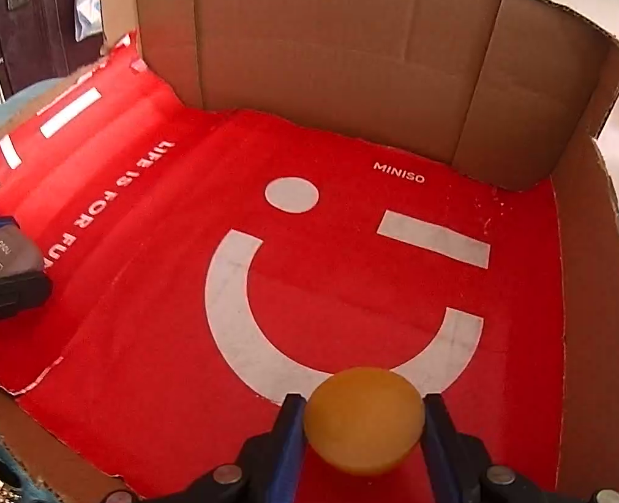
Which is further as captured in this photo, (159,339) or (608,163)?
(608,163)

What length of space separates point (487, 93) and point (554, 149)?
0.057m

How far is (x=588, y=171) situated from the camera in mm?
151

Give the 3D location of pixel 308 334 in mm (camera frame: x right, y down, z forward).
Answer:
(-1, 36, 161)

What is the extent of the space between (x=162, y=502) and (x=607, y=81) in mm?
257

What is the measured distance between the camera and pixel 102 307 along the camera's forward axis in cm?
16.6

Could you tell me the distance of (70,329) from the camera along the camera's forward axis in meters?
0.158

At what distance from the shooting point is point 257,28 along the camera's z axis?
0.236 m

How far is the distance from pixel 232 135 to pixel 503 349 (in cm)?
22.4

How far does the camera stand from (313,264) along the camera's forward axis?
0.620 ft

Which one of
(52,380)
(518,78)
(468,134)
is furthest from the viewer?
(468,134)

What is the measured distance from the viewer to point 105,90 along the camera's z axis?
0.261m

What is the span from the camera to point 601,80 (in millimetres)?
149

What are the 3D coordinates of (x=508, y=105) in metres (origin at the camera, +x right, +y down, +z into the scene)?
(0.118, -0.096, 0.198)

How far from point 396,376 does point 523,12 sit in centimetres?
20.4

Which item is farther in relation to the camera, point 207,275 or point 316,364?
point 207,275

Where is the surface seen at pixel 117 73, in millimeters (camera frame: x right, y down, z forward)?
(-169, -158, 269)

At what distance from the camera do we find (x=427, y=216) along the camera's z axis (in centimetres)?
21.7

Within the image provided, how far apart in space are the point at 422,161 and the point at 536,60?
109mm

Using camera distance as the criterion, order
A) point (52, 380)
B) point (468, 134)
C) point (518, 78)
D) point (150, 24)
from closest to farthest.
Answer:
point (52, 380)
point (518, 78)
point (468, 134)
point (150, 24)

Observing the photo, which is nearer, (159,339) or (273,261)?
(159,339)

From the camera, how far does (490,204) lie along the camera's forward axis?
227 mm

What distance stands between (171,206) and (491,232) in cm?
19.3
